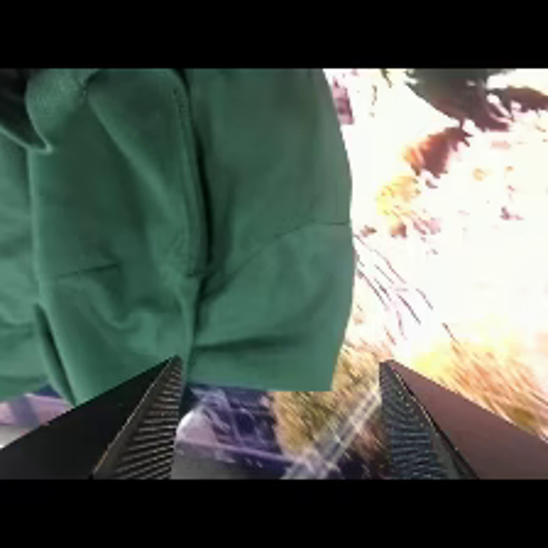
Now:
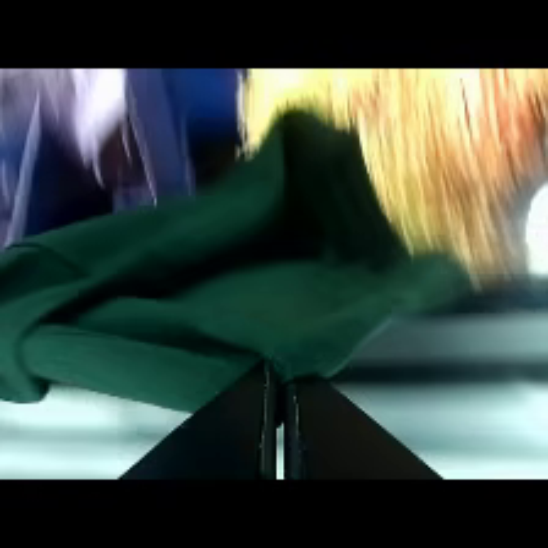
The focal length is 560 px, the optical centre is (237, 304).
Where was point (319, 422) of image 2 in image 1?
on the gripper
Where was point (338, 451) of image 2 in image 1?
on the gripper
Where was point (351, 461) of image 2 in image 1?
on the gripper
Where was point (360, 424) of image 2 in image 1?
on the gripper
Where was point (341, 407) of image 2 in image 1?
on the gripper
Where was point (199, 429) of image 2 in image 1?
on the gripper
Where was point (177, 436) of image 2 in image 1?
on the gripper
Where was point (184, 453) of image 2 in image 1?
on the gripper
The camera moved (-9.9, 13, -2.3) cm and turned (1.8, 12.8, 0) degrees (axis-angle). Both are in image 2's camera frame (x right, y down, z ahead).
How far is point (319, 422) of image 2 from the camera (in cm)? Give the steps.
Match in image 1: it moves with the camera, so can't triangulate
Depth by eye ≈ 12.7 cm
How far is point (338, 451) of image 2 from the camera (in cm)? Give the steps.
Match in image 1: it moves with the camera, so can't triangulate
Depth by eye ≈ 11.4 cm
